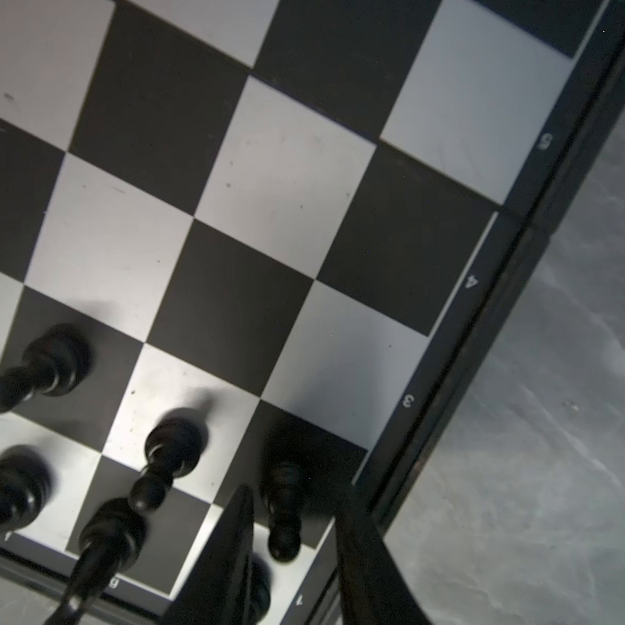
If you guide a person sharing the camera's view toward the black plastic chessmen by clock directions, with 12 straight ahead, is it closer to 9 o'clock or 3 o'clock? 9 o'clock
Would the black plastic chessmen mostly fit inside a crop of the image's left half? yes
